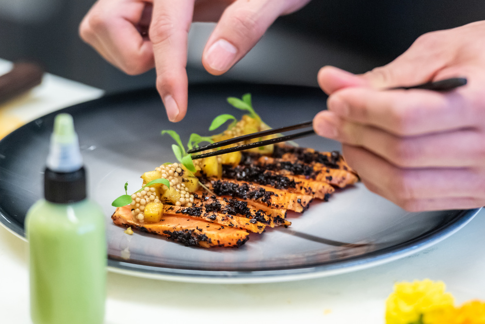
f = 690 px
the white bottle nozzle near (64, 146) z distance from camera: 31 centimeters
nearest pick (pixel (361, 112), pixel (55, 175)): pixel (55, 175)
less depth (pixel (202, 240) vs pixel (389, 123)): pixel (389, 123)
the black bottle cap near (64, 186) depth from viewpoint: 32 centimeters
